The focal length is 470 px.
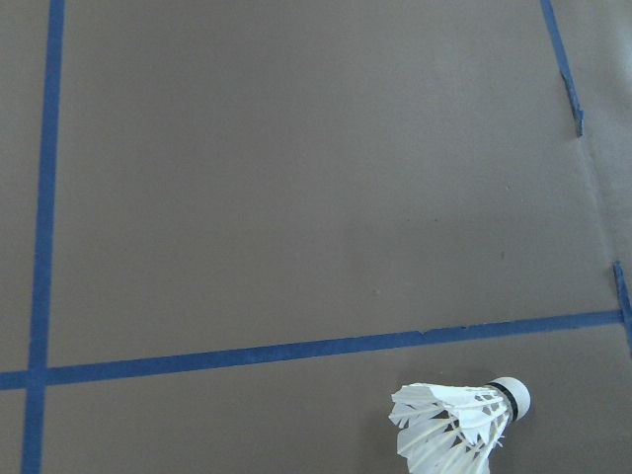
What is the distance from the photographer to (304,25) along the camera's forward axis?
0.367 metres

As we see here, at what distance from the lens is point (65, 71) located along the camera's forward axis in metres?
0.312

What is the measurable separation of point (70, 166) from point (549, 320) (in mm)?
348

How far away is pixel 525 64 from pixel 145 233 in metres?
0.348

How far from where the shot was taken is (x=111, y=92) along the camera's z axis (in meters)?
0.311

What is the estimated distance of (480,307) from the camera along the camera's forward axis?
330mm

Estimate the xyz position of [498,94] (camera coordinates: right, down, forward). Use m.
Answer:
(0.153, -0.127, 0.388)

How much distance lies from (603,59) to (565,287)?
23.3 centimetres

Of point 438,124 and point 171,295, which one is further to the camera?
point 438,124

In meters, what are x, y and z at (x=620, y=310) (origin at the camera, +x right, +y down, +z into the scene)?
(0.238, 0.050, 0.362)

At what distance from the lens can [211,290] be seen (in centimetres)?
29.0

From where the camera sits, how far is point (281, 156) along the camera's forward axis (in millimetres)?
327

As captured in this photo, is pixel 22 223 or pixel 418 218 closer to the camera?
pixel 22 223

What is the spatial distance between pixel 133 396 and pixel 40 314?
0.073 metres

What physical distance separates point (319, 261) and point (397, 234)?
6.2 cm

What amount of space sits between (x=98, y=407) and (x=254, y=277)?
114 millimetres

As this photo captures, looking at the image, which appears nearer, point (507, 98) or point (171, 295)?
point (171, 295)

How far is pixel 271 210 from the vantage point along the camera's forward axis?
12.34 inches

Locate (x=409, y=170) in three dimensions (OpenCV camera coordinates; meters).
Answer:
(0.070, -0.056, 0.348)

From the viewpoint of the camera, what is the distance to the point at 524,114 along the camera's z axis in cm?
38.9

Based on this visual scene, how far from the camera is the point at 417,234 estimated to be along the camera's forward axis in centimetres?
33.5
